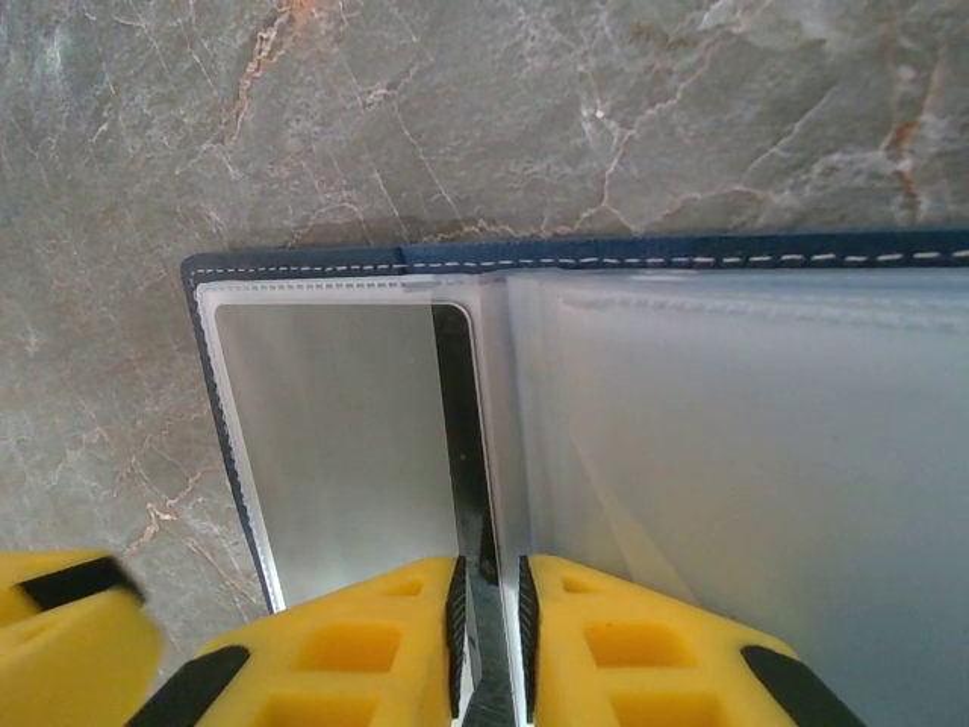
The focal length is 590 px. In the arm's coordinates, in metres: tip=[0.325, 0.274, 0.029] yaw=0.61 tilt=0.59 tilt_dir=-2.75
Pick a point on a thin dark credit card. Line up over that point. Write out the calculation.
Thin dark credit card: pixel (462, 453)
Spot straight below the gripper: (505, 568)
Gap right in the picture ≈ -0.008 m
Gap up in the picture ≈ 0.019 m
Picture right, in the arm's axes = (cos(yaw), sin(yaw)) = (cos(0.61), sin(0.61)) = (0.820, 0.573)
Picture up, in the arm's axes = (-sin(yaw), cos(yaw)) = (-0.573, 0.820)
Move = gap right × picture right + gap up × picture up = -0.008 × (0.820, 0.573) + 0.019 × (-0.573, 0.820) = (-0.017, 0.011) m
Goal = tip + move = (0.325, 0.274) + (-0.017, 0.011) = (0.308, 0.285) m
Distance to move = √((-0.017)² + 0.011²) = 0.02025 m
Lined up before the move (within 0.02 m)? 0.02025 ≥ 0.02, so no
